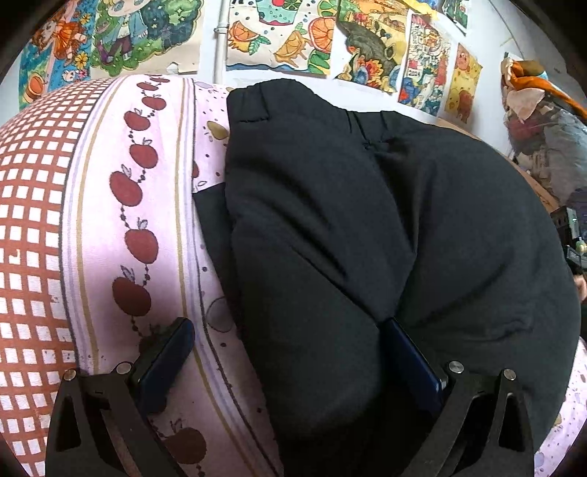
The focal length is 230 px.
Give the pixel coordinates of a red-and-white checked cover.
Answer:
(26,228)

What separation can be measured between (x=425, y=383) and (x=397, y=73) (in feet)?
2.561

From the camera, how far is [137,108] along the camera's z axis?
0.097m

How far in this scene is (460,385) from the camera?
5.0cm

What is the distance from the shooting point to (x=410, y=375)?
2.93 inches

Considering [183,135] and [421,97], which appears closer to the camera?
[183,135]

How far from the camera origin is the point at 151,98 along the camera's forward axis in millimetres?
110

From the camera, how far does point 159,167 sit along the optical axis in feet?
0.311

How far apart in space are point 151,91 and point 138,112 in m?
0.040

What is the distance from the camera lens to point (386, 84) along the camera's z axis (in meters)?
0.491

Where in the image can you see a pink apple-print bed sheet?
(154,206)

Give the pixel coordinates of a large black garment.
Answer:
(367, 228)

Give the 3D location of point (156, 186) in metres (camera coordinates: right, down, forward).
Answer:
(-0.064, -0.033, 0.091)

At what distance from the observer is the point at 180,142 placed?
11.2 cm

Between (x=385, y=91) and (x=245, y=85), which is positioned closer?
(x=245, y=85)

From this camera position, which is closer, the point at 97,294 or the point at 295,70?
the point at 97,294

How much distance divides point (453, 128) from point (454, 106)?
22.7 cm

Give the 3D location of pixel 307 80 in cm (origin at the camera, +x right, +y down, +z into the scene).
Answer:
(4.4, -42.7, 43.1)

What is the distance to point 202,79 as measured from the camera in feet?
1.140

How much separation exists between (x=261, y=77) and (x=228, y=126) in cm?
38.2
